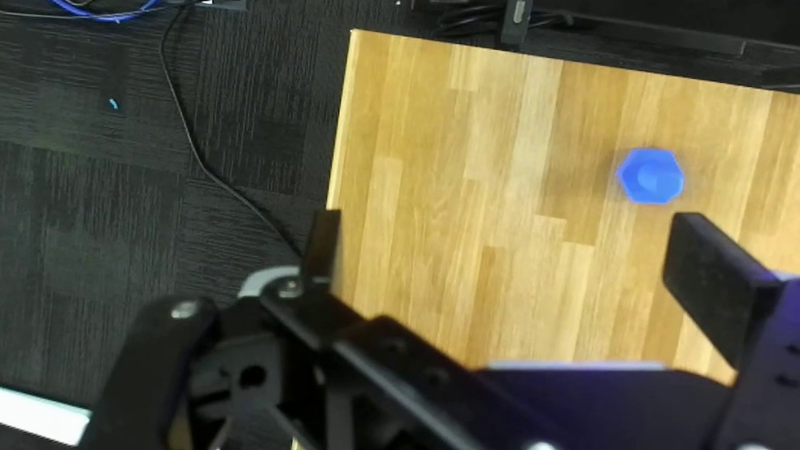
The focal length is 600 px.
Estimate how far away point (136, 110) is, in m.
1.390
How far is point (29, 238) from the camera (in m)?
1.468
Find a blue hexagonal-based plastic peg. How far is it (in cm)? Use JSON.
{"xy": [651, 176], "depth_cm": 46.8}
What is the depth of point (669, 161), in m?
0.471
